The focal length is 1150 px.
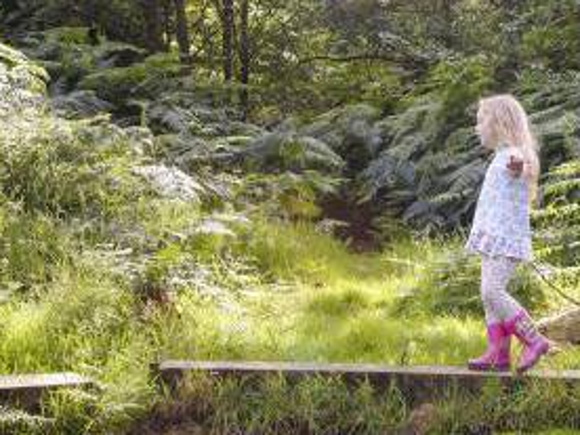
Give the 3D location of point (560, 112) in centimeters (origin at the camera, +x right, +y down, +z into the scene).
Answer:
(284, -111, 1195)

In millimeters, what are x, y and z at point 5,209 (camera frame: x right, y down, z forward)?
(-2175, -64, 8877)

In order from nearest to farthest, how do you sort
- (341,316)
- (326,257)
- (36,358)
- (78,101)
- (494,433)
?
1. (494,433)
2. (36,358)
3. (341,316)
4. (326,257)
5. (78,101)

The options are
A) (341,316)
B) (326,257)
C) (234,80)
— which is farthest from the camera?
(234,80)

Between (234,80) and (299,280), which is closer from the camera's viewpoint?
(299,280)

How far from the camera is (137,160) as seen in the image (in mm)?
10294

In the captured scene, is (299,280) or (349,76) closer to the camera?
(299,280)

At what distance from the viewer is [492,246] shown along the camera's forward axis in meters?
6.04

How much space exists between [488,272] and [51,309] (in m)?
2.64

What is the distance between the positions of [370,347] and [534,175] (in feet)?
5.81

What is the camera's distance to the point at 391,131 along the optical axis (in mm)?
13544

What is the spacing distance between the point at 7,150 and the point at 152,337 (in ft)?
11.2

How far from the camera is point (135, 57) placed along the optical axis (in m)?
16.1

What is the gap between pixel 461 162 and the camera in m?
12.1

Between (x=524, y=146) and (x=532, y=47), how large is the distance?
7386mm

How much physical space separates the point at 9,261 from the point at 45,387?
235 cm

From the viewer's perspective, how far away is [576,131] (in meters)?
11.5

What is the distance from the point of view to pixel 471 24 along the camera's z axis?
15.1 meters

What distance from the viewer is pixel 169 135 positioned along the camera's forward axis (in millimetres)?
12057

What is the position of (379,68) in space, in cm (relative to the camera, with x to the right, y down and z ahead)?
(131, -218, 1672)

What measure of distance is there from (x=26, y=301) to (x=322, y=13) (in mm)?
9530

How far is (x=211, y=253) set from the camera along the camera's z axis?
9.12 meters
